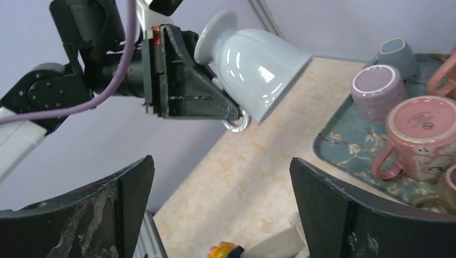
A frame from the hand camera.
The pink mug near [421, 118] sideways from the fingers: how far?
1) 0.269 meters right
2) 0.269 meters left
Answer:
1) 0.269 meters right
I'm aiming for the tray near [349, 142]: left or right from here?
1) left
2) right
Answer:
2) right
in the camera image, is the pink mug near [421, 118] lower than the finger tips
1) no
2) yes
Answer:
1) no
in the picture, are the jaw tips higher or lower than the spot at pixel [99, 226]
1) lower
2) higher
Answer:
2) higher
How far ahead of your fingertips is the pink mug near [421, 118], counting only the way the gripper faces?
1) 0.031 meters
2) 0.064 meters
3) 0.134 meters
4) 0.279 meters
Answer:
3) 0.134 meters
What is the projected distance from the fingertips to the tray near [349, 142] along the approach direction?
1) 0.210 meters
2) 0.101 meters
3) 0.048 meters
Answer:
1) 0.210 meters
